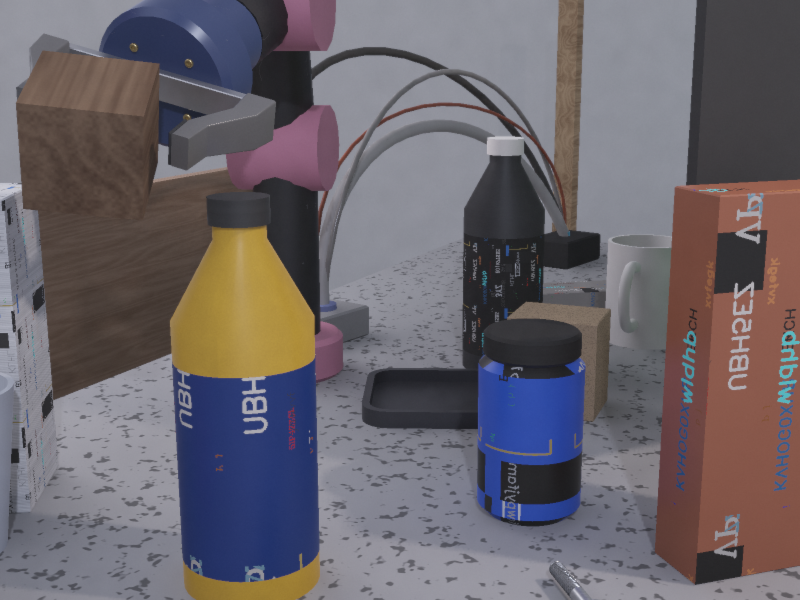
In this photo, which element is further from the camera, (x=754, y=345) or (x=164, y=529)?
(x=164, y=529)

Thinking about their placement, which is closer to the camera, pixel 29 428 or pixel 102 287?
pixel 29 428

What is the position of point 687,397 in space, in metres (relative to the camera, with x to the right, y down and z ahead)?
(0.144, 0.049, 0.544)

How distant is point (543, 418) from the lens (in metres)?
0.598

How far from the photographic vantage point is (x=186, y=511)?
53.2 centimetres

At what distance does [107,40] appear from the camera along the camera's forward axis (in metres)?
0.611

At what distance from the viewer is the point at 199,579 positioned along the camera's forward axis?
1.751ft

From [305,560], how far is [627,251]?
52.0 centimetres

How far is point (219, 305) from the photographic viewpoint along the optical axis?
19.76 inches

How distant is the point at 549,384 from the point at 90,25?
11.455ft

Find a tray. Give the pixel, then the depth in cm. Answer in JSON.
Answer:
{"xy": [421, 398], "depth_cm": 83.4}

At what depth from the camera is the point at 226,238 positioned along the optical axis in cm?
51.0

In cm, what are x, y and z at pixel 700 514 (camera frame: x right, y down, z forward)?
(15.0, 10.7, 54.2)

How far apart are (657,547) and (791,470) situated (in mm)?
82

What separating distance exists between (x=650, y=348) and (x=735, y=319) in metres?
0.457

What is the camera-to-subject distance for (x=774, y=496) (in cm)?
55.5

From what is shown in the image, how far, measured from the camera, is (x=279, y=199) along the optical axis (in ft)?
2.805

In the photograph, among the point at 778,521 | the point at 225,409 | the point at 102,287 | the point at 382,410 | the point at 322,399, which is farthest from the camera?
the point at 102,287
